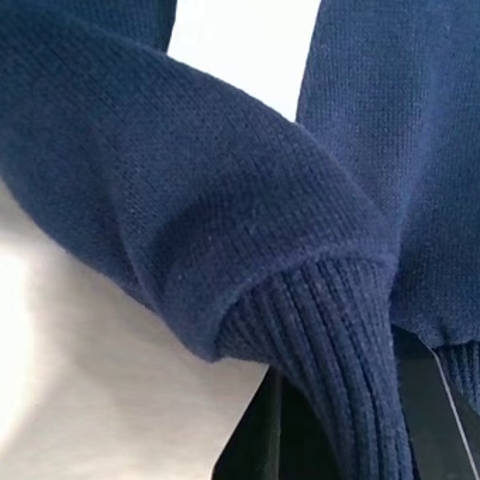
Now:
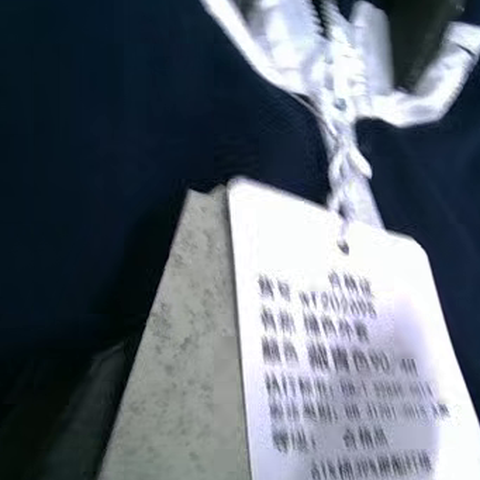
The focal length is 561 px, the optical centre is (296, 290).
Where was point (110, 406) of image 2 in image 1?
on the gripper
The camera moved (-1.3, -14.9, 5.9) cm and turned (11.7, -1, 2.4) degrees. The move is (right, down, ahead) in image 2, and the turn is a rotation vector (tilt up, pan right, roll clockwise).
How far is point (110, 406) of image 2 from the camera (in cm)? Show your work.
Same point in image 1: it moves with the camera, so can't triangulate
Depth ≈ 8.0 cm
